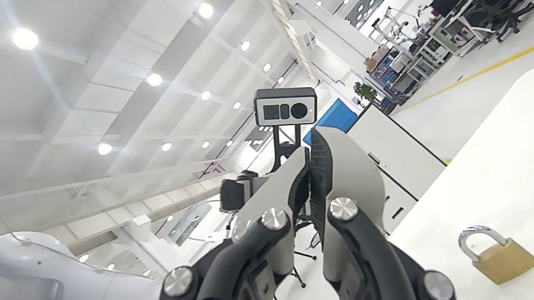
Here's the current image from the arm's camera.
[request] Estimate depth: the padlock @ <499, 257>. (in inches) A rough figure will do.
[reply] 9 in
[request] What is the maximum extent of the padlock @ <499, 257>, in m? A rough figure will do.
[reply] 0.06 m
